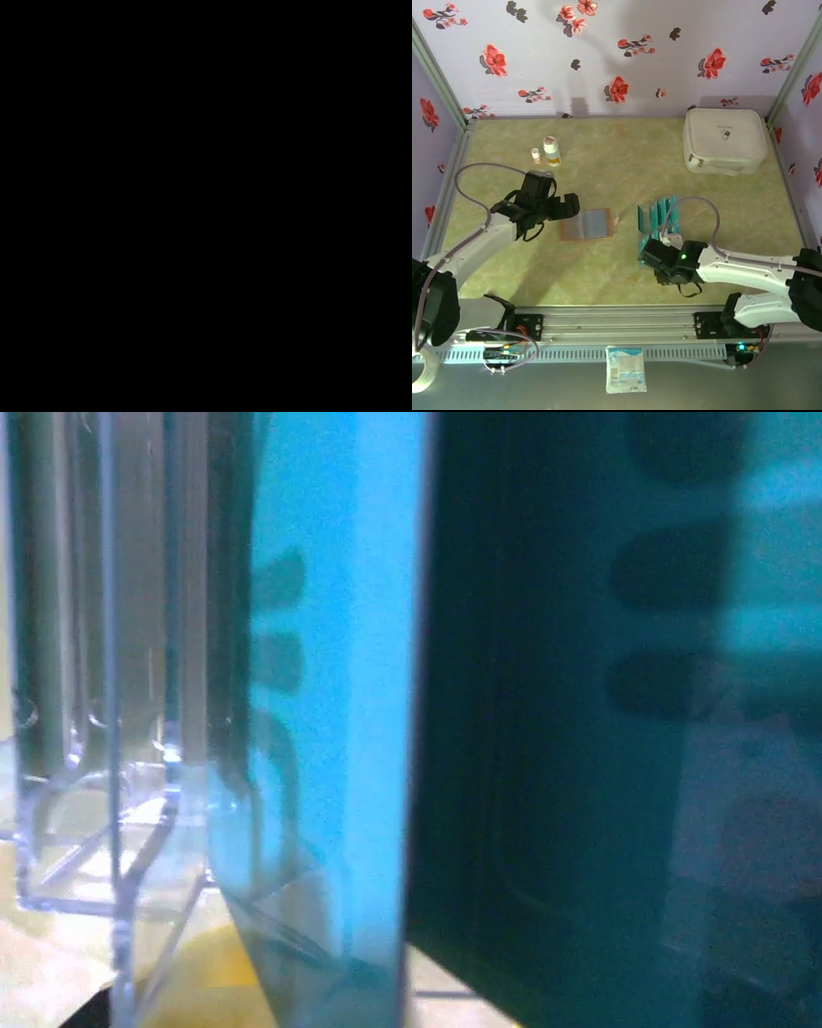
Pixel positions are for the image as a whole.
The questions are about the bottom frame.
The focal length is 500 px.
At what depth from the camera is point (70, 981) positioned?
0.121 m

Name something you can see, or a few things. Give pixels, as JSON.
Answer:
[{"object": "clear rack", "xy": [103, 797]}, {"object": "cards", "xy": [341, 707]}]

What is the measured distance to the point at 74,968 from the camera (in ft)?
0.395

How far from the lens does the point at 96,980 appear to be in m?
0.121

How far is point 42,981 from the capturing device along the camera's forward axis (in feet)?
0.396

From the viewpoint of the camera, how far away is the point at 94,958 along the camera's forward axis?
0.394 feet

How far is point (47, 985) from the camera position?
121 millimetres

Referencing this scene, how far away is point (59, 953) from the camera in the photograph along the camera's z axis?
0.393 feet
